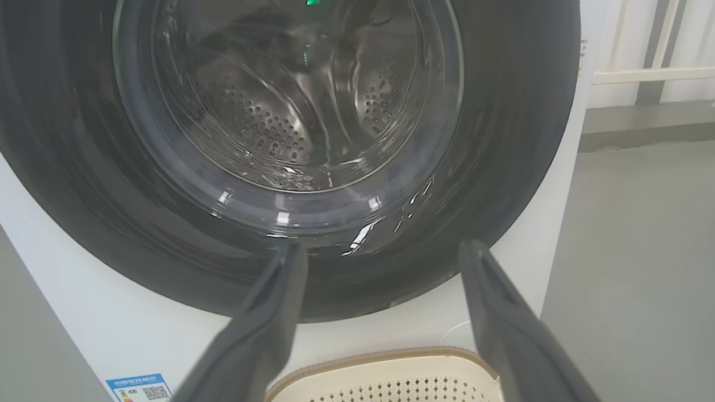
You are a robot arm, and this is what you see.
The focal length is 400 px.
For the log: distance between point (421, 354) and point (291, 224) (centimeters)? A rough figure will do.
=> 22 cm
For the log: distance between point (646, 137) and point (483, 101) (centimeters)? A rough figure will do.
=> 121 cm
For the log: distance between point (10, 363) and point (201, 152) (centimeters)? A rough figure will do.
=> 60 cm
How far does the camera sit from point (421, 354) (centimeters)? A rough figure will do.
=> 47 cm
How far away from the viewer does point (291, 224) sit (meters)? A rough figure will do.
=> 0.42 m
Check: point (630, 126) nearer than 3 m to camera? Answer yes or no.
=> yes
